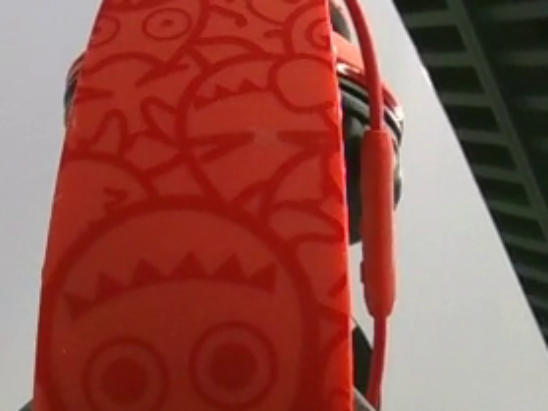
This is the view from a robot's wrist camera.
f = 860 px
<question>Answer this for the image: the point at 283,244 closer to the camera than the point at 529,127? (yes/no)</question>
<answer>Yes</answer>
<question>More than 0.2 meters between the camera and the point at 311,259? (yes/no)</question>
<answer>No</answer>
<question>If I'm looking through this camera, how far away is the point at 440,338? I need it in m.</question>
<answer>0.890 meters</answer>
